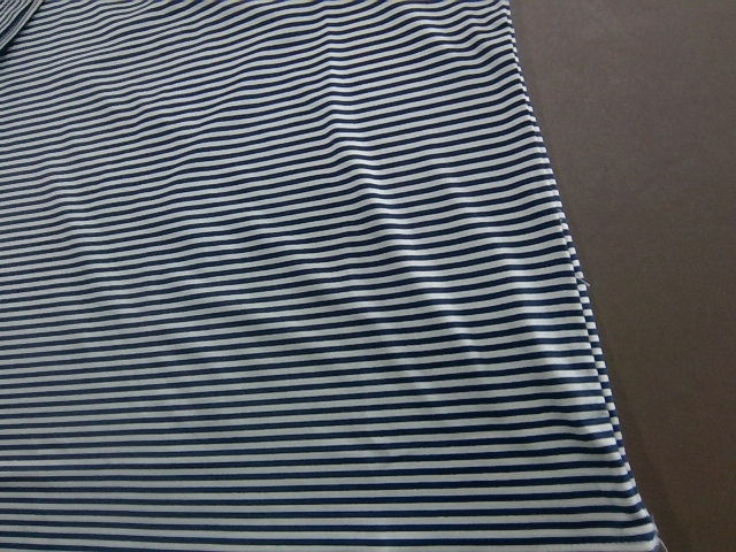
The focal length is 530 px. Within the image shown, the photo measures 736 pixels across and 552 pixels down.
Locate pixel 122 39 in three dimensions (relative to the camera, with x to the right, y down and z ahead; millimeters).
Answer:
(-176, -167, 377)

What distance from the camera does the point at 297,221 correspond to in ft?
1.00

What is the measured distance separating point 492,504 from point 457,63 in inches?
9.23

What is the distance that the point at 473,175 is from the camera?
0.29 metres

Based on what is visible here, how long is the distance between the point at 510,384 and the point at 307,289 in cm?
11.7

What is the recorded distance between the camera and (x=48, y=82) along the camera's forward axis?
15.17 inches

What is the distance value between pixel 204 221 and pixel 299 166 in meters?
0.07

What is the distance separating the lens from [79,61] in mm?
381

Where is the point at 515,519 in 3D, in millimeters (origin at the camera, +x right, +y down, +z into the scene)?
(66, 110, 240)

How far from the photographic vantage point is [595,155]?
0.903 ft

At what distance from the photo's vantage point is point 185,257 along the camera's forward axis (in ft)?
1.04

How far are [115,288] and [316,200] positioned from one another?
136mm

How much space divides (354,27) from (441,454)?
253 millimetres

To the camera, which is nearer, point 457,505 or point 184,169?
point 457,505

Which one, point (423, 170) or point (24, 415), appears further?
point (24, 415)

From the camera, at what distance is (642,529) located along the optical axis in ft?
0.74

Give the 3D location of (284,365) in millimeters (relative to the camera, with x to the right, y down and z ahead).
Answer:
(-46, 49, 286)

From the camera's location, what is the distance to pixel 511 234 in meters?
0.28

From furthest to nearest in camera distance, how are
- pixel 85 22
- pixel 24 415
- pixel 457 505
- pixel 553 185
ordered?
pixel 85 22, pixel 24 415, pixel 553 185, pixel 457 505

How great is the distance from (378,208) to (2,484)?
271 millimetres

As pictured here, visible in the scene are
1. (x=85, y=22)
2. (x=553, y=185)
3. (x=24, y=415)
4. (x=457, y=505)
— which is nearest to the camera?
(x=457, y=505)

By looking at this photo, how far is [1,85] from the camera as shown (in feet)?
1.30

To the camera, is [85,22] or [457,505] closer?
[457,505]
